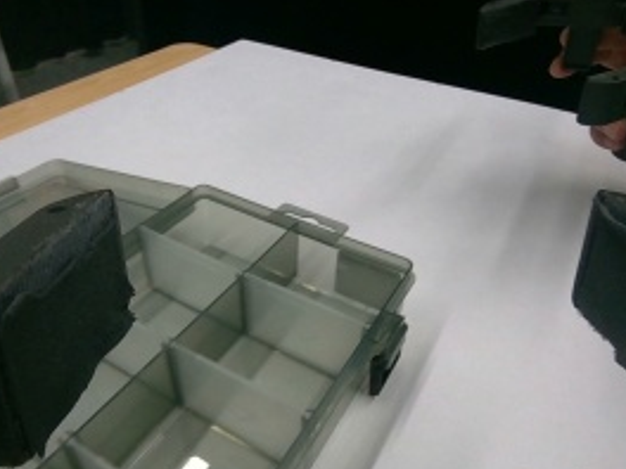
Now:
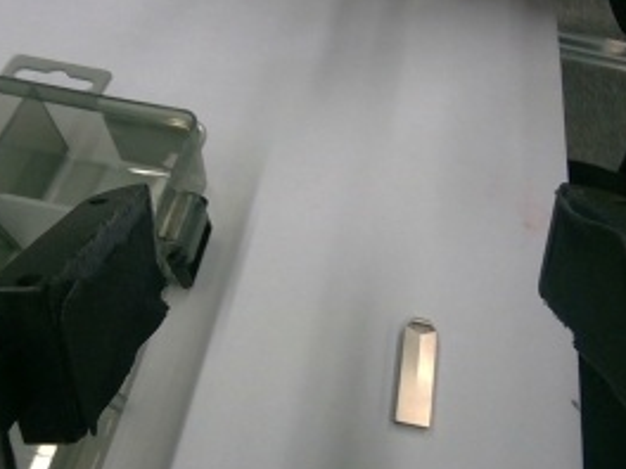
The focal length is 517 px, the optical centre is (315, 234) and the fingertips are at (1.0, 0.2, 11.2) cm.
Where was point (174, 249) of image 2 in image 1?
[379, 353]
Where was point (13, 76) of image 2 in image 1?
[283, 214]
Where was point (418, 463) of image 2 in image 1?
out of view
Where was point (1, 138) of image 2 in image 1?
[260, 259]
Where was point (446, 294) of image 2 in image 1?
[607, 463]
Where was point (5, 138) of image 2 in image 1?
[262, 259]
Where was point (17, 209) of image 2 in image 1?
[269, 295]
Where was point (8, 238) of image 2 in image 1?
[247, 323]
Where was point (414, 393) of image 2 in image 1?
out of view
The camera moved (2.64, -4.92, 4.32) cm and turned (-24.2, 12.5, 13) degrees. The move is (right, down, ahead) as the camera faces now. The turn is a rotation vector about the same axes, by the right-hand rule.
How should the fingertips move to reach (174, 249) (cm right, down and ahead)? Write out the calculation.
In image 1: (379, 353)
Lens distortion: small
Without the rotation = (379, 353) rotated by (24.2, -12.5, -13) degrees = (265, 128)
Disparity in y = 128 - 249 = -121 px
Pixels from centre = 128 - 234 = -106 px
Depth = (focal length * move down - pixels from centre * move ahead) / disparity = (517 * (-4.92) - (-106) * 4.32) / (-121) = (-2543.64 - (-457.92)) / (-121) = -2085.72 / (-121) = 17.2 cm
Right of the camera = (x - centre x) * depth / focal length = (174 - 315) * 17.2 / 517 = -4.7 cm
Down from the camera = (y - centre y) * depth / focal length = (249 - 234) * 17.2 / 517 = 0.5 cm
From the fingertips = (right, down, depth) - fingertips = (-4.7, 0.5, 17.2) - (1.0, 0.2, 11.2) = (-5.7, 0.3, 6.0) cm
Would closing now pinch that exact spot? no
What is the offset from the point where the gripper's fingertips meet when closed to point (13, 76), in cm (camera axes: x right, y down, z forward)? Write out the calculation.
In image 1: (283, 214)
Lens distortion: small
Without the rotation = (283, 214) rotated by (24.2, -12.5, -13) degrees = (123, -4)
Disparity in x = 123 - 13 = 110 px
Pixels from centre = 123 - 315 = -192 px
Depth = (focal length * move right - pixels from centre * move ahead) / disparity = (517 * 2.64 - (-192) * 4.32) / 110 = (1364.88 - (-829.44)) / 110 = 2194.32 / 110 = 19.9 cm
Right of the camera: about -11.8 cm
Down from the camera: about -6.2 cm
From the fingertips = (right, down, depth) - fingertips = (-11.8, -6.2, 19.9) - (1.0, 0.2, 11.2) = (-12.8, -6.4, 8.7) cm
Would closing now pinch that exact spot? no
